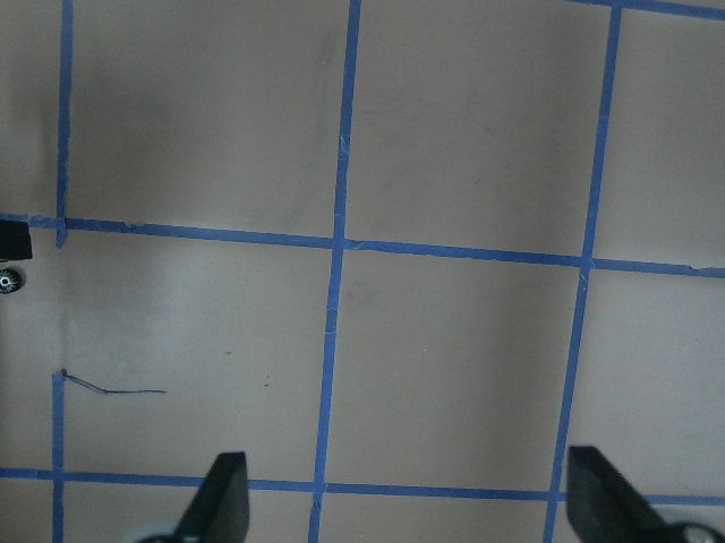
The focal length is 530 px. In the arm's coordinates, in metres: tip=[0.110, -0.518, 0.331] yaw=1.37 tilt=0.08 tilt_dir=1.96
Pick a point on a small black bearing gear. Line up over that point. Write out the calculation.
Small black bearing gear: at (11, 279)
Spot straight below the gripper: (354, 310)
Error right in the picture ≈ -0.301 m
Error up in the picture ≈ 0.040 m
Picture right, in the arm's axes = (cos(yaw), sin(yaw)) = (cos(1.37), sin(1.37)) = (0.199, 0.980)
Picture up, in the arm's axes = (-sin(yaw), cos(yaw)) = (-0.980, 0.199)
Move = error right × picture right + error up × picture up = -0.301 × (0.199, 0.980) + 0.040 × (-0.980, 0.199) = (-0.099, -0.287) m
Target = tip + move = (0.110, -0.518) + (-0.099, -0.287) = (0.011, -0.805) m
Length of the move = √((-0.099)² + (-0.287)²) = 0.304 m
Lined up before the move (within 0.02 m)? 0.304 ≥ 0.02, so no
